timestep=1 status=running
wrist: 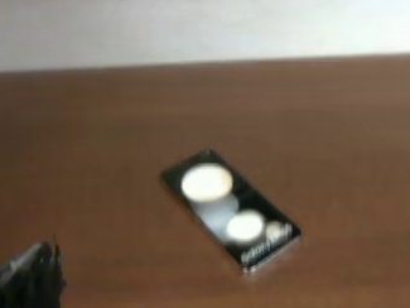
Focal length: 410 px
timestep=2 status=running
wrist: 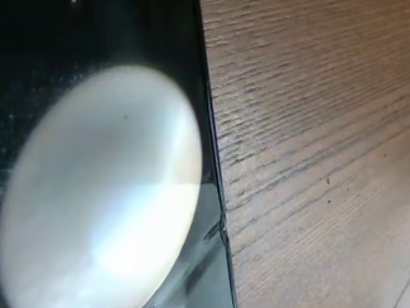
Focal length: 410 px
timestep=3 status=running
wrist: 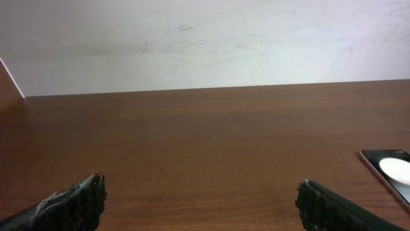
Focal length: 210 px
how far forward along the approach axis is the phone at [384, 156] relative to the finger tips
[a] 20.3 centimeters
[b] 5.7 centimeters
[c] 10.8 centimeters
a
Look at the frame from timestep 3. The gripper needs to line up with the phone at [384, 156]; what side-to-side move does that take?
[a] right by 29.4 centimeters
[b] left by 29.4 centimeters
a
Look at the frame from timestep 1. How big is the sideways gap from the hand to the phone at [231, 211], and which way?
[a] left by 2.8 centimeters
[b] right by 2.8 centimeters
a
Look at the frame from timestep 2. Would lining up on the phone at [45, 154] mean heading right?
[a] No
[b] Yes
a
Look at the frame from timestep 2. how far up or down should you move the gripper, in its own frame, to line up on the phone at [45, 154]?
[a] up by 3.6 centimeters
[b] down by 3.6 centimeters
a
